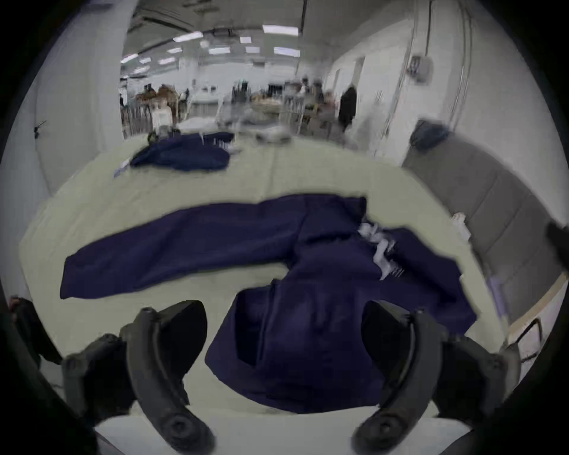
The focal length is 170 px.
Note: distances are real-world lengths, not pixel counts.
the point at (189, 273) → the point at (347, 119) length:
305.6 cm.
the point at (238, 128) → the point at (191, 199) length:
61.0 cm.
the point at (308, 110) → the point at (238, 205) length:
413.8 cm.
lens-to-point at (189, 273) distance:
20.6 cm.
